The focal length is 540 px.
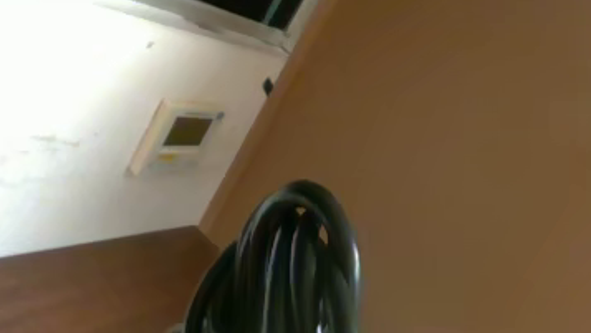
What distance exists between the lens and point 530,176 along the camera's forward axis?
718mm

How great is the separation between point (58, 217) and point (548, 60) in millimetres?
710

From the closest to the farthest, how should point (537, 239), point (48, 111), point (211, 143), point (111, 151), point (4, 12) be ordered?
point (4, 12) < point (48, 111) < point (537, 239) < point (111, 151) < point (211, 143)

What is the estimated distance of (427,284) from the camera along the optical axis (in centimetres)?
80.8

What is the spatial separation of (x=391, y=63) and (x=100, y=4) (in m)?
0.426

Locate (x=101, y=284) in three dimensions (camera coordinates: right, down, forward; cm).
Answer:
(-27.6, 17.1, 80.8)

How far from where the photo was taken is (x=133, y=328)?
759mm

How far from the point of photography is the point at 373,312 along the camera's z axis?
33.94 inches

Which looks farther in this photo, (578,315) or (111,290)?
(111,290)

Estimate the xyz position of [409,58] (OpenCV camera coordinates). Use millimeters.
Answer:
(179, -166, 824)

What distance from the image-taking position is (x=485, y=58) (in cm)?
75.5

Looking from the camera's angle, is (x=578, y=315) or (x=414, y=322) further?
(x=414, y=322)

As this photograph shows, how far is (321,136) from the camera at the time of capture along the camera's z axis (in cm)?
91.6

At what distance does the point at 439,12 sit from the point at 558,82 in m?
0.207

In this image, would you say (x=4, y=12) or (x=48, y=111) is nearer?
(x=4, y=12)

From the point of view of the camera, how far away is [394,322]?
2.756 feet

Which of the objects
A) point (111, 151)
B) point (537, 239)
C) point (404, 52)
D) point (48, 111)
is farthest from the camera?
point (404, 52)

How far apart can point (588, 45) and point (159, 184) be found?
2.216 feet

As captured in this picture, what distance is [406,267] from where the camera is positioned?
0.828m

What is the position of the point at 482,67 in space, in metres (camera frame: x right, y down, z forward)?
(0.272, -0.144, 0.758)

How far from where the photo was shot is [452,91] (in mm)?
784

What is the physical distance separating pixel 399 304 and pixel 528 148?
0.313 m

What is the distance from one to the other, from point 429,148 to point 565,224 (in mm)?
224
